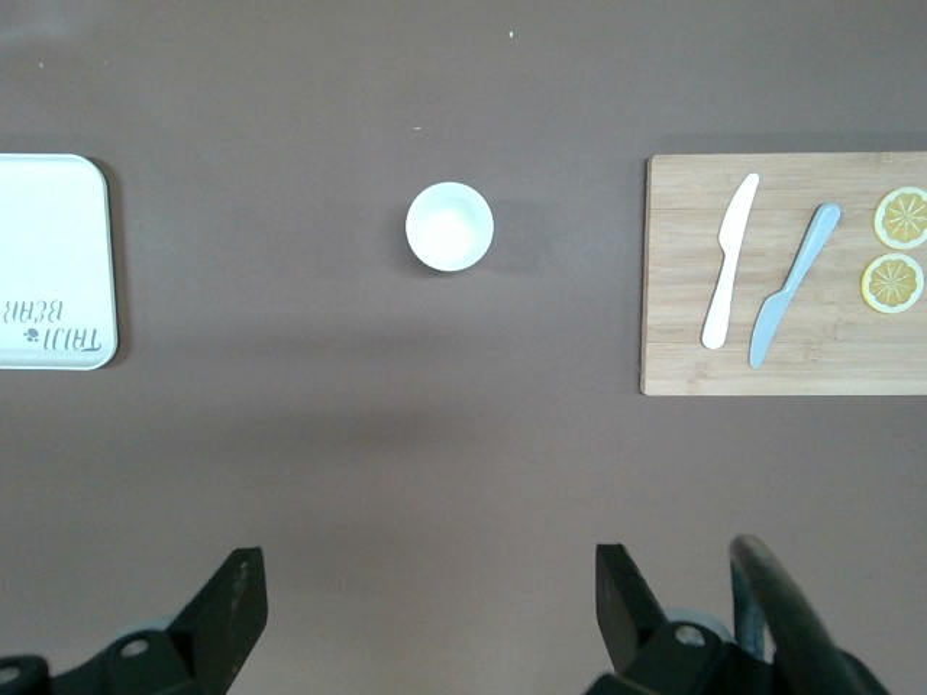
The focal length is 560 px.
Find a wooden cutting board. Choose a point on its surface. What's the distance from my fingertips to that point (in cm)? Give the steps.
Where the fingertips would meet: at (430, 553), depth ≈ 16.4 cm
Wooden cutting board: at (835, 346), depth ≈ 55.9 cm
Forward = object depth - fingertip depth = 55.9 - 16.4 = 39.5 cm
Right of the fingertips ≈ 38.1 cm
Down from the fingertips ≈ -6.3 cm
Distance = √(forward² + right² + down²) = √(39.5² + 38.1² + (-6.3)²) = 55.2 cm
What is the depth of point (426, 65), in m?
0.547
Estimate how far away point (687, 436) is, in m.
0.586
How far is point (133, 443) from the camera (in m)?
0.607
